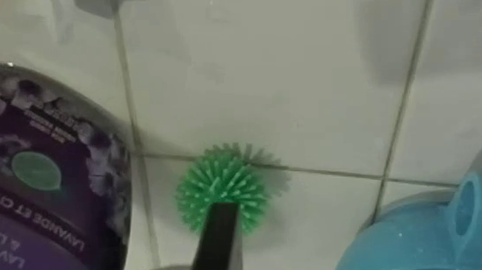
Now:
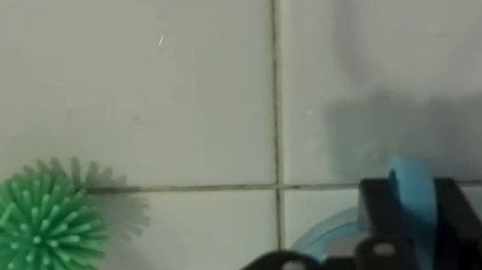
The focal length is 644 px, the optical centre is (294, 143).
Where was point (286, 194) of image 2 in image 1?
[388, 183]
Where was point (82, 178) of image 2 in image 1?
[251, 157]
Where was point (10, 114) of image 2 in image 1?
[216, 113]
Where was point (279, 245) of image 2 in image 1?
[375, 214]
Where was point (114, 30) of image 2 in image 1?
[301, 74]
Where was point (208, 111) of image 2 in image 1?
[349, 128]
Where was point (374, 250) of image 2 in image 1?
on the gripper
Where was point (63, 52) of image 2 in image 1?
[263, 82]
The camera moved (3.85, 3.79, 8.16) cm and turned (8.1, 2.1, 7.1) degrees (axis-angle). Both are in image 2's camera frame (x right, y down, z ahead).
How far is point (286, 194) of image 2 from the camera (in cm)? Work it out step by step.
In image 1: (388, 183)
Lens distortion: small
Corrected for the turn = (388, 183) rotated by (-8.1, -2.1, -7.1) degrees = (375, 264)
Disparity in x = 375 - 286 = 89 px
Pixels from centre = 375 - 294 = 81 px
Depth = (focal length × move right - pixels from centre × move ahead) / disparity = (644 × 3.85 - 81 × 8.16) / 89 = (2479.4 - 660.96) / 89 = 1818.44 / 89 = 20.4 cm
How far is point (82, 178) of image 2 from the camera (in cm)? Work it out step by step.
In image 1: (251, 157)
Lens distortion: small
Corrected for the turn = (251, 157) rotated by (-8.1, -2.1, -7.1) degrees = (234, 256)
Disparity in x = 234 - 82 = 152 px
Pixels from centre = 234 - 294 = -60 px
Depth = (focal length × move right - pixels from centre × move ahead) / disparity = (644 × 3.85 - (-60) × 8.16) / 152 = (2479.4 - (-489.6)) / 152 = 2969 / 152 = 19.5 cm
